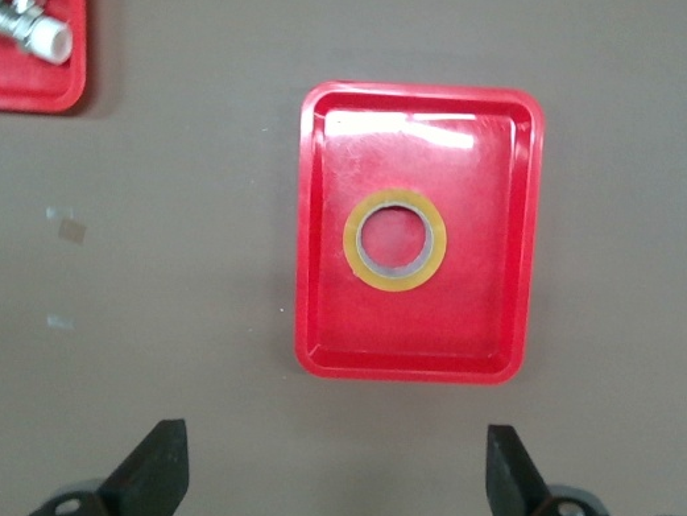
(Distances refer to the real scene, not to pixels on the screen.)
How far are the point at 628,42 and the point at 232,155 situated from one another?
18.19 inches

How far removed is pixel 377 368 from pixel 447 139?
0.274 metres

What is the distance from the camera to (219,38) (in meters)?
0.569

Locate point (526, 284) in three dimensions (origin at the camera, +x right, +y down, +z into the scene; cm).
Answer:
(20.9, 3.0, 56.9)

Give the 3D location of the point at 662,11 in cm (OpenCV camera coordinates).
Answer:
(35.3, -27.4, 53.5)

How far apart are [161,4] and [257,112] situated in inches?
6.12

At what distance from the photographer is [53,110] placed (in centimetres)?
56.5

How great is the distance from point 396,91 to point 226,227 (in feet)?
0.809

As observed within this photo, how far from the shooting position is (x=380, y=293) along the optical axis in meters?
0.602

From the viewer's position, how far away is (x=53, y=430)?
0.651m

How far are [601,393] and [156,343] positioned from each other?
0.544 metres

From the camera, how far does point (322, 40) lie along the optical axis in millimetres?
562

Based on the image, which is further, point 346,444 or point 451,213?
point 346,444

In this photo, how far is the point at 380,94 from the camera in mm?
541

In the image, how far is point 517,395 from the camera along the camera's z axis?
0.611m

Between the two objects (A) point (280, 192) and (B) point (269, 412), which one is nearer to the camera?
(A) point (280, 192)

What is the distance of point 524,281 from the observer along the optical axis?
1.865ft

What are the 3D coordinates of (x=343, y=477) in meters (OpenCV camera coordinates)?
(0.001, 0.273, 0.640)

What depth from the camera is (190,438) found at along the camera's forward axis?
64.3 cm

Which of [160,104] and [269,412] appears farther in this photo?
[269,412]

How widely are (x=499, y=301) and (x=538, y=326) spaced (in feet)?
0.188
